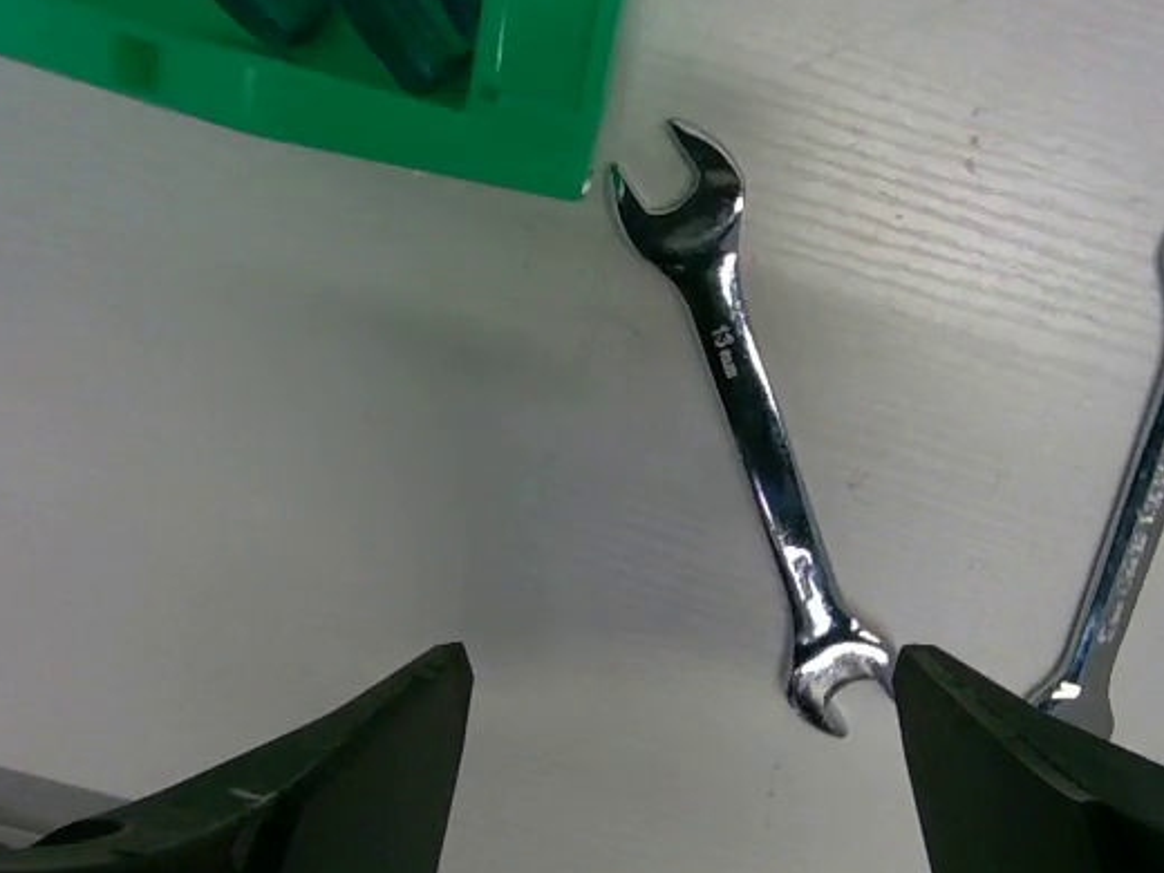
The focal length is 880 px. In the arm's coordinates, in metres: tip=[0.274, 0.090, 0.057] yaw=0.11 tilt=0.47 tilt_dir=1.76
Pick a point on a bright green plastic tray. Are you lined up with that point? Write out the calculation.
Bright green plastic tray: at (518, 126)
Where the gripper would land: (695, 509)
Offset right in the picture ~ -0.029 m
Offset up in the picture ~ 0.086 m
Picture right, in the arm's axes = (cos(yaw), sin(yaw)) = (cos(0.11), sin(0.11)) = (0.994, 0.110)
Picture up, in the arm's axes = (-sin(yaw), cos(yaw)) = (-0.110, 0.994)
Move = offset right * picture right + offset up * picture up = -0.029 * (0.994, 0.110) + 0.086 * (-0.110, 0.994) = (-0.038, 0.082) m
Goal = tip + move = (0.274, 0.090) + (-0.038, 0.082) = (0.236, 0.172) m
Distance to move = sqrt((-0.038)**2 + 0.082**2) = 0.090 m
Lined up (within 0.02 m)? 0.090 >= 0.02, so no
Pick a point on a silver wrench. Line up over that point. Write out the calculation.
Silver wrench: at (688, 240)
Where the gripper would land: (695, 509)
Offset right in the picture ~ -0.001 m
Offset up in the picture ~ 0.064 m
Picture right, in the arm's axes = (cos(yaw), sin(yaw)) = (cos(0.11), sin(0.11)) = (0.994, 0.110)
Picture up, in the arm's axes = (-sin(yaw), cos(yaw)) = (-0.110, 0.994)
Move = offset right * picture right + offset up * picture up = -0.001 * (0.994, 0.110) + 0.064 * (-0.110, 0.994) = (-0.008, 0.064) m
Goal = tip + move = (0.274, 0.090) + (-0.008, 0.064) = (0.266, 0.154) m
Distance to move = sqrt((-0.008)**2 + 0.064**2) = 0.064 m
Lined up before the move (within 0.02 m)? 0.064 >= 0.02, so no
